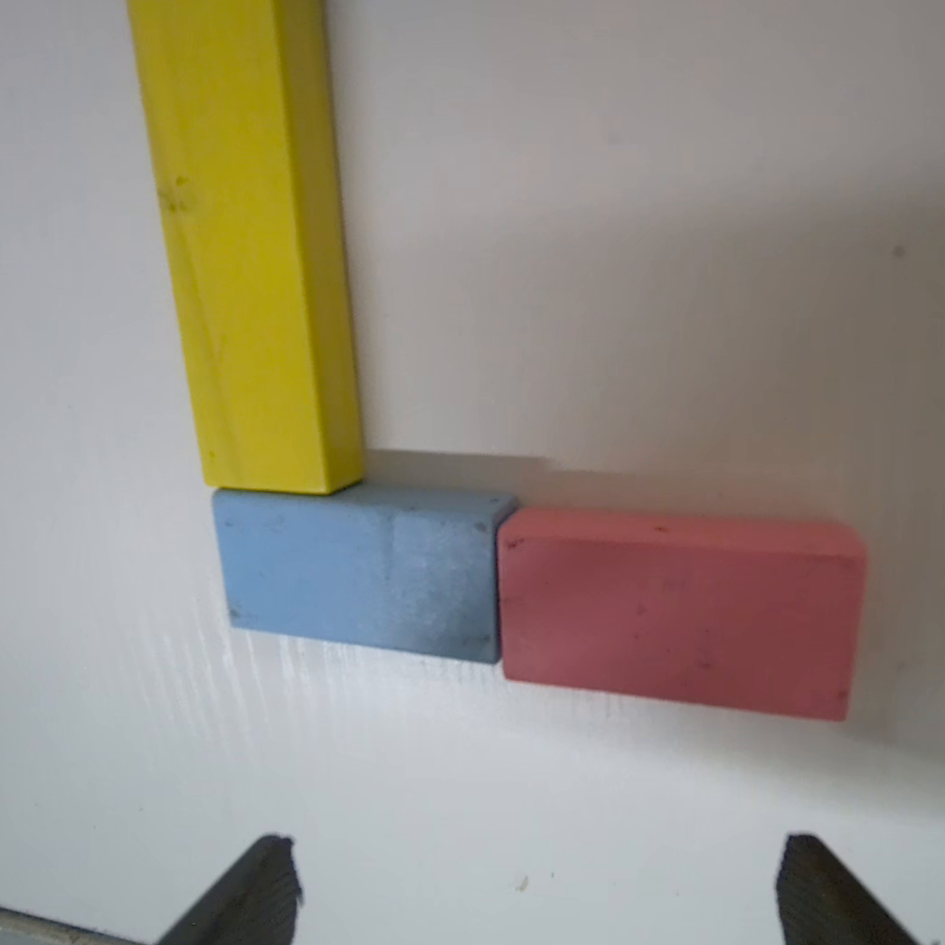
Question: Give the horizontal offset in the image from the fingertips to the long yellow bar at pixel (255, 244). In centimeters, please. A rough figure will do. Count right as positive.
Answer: -5

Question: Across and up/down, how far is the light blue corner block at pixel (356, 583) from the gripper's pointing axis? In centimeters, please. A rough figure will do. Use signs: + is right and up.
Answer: (-3, 3)

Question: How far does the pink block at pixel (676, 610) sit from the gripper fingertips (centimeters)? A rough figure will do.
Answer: 5

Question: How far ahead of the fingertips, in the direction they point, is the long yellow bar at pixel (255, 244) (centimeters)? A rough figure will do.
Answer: 5

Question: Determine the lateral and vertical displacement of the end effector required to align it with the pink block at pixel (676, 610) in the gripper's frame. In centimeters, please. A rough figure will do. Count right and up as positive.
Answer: (3, 3)

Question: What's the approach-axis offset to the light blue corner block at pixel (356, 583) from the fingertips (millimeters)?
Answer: 41

